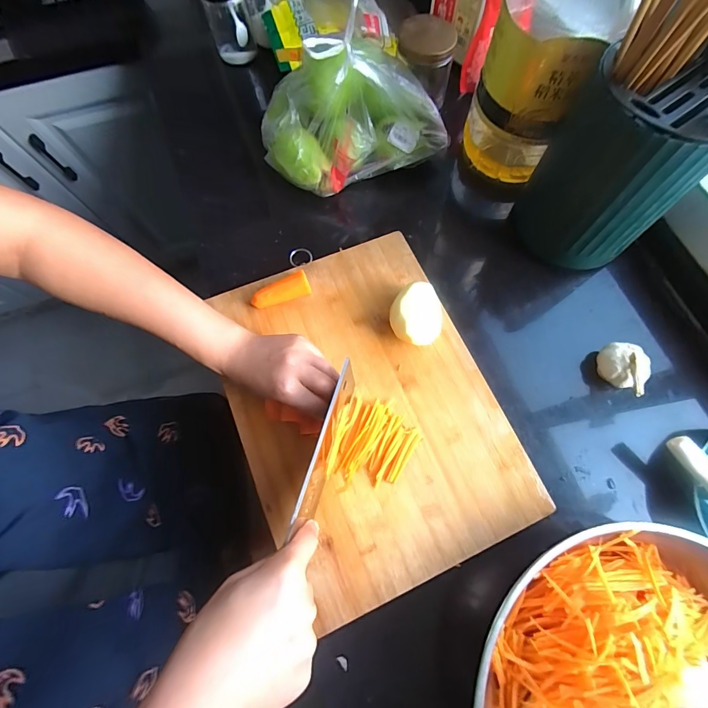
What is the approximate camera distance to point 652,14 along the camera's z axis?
27.3 centimetres

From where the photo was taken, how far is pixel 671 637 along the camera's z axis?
1.009 ft

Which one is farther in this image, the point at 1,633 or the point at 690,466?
the point at 690,466

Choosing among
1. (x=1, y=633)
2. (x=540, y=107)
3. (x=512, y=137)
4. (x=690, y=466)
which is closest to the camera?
(x=1, y=633)

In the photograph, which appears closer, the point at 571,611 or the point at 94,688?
the point at 571,611

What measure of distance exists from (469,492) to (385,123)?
47.1 cm

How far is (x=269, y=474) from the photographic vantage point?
1.341 feet

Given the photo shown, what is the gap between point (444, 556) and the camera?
375 millimetres

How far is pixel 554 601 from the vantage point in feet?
1.111

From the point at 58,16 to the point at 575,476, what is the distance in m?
1.066

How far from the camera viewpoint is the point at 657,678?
0.298 meters

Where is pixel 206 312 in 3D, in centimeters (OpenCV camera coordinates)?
(-14.6, -4.3, 38.4)

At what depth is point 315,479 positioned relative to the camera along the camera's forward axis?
15.63 inches

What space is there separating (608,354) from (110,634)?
0.591 meters

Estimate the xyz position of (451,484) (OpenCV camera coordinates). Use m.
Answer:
(0.104, 0.135, 0.393)

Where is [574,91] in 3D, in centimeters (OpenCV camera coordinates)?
(24.8, -29.5, 38.2)

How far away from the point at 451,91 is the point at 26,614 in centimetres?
79.7

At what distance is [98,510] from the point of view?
1.289 ft

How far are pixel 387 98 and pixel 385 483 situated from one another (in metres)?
0.460

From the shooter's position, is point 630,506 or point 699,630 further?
point 630,506

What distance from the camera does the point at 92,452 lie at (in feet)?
1.412

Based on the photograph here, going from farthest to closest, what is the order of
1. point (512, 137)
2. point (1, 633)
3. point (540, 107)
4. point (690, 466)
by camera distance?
point (512, 137) → point (540, 107) → point (690, 466) → point (1, 633)

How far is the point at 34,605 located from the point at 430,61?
0.712 m
